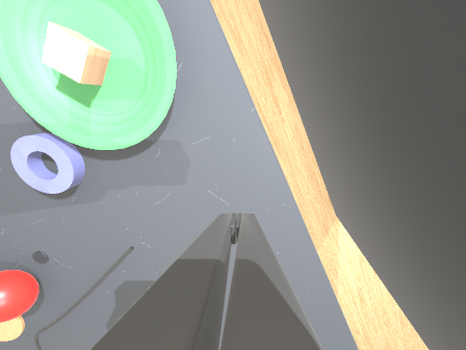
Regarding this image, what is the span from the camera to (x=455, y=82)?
0.188m

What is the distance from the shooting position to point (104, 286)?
13.70 inches

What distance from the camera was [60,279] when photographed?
1.152 feet

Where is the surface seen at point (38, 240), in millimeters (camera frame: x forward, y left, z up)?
(333, 257, -91)

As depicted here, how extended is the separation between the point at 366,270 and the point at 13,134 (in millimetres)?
1573

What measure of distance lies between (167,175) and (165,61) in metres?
0.117

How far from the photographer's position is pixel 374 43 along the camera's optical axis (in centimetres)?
28.6

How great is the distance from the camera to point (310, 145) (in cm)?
111.2

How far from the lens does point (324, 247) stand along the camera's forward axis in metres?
1.262

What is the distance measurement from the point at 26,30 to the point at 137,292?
0.324 meters

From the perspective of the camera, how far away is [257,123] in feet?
0.852

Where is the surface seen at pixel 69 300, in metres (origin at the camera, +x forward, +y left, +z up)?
(0.363, 0.246, -0.195)

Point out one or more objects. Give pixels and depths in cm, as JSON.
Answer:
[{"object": "cube", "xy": [75, 55], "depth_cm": 22.5}, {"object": "coin", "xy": [41, 258], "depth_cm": 33.9}, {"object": "plate", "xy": [97, 14], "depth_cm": 24.4}, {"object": "ball", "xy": [2, 296], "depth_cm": 29.9}]

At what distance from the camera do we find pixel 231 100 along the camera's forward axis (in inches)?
10.08

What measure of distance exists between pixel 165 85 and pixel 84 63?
65 mm
